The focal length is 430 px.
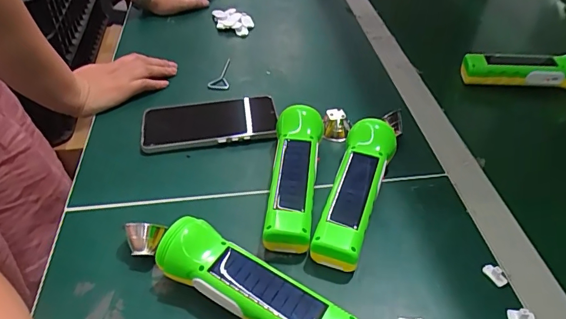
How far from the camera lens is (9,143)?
2.160ft

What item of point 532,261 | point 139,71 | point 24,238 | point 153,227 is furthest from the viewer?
point 24,238

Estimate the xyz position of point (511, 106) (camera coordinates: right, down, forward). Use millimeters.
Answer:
(346, -80, 658)

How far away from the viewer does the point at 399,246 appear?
15.95 inches

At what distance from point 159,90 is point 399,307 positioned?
1.369 feet

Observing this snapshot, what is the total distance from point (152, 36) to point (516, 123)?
0.635 meters

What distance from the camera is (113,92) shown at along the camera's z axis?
57.0 cm

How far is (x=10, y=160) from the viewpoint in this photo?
2.177 feet

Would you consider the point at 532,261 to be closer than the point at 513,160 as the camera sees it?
Yes

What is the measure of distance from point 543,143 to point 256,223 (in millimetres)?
518

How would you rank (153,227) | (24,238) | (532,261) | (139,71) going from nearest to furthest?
(153,227) → (532,261) → (139,71) → (24,238)

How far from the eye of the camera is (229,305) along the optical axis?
33.0 centimetres

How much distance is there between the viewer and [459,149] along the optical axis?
506mm

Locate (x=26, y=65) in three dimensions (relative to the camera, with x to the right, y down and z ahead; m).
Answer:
(-0.273, -0.100, 0.463)

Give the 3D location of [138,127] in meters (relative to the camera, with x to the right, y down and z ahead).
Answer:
(-0.174, -0.039, 0.524)

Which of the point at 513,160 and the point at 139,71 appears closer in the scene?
the point at 139,71

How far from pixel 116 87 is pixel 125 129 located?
3.22 inches

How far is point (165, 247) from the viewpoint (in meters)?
0.352

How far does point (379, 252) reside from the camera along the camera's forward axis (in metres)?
0.400

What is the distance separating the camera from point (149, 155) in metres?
0.499

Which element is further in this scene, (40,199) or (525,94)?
(40,199)

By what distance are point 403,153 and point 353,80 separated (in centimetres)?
45.1

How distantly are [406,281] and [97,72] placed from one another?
1.537 ft
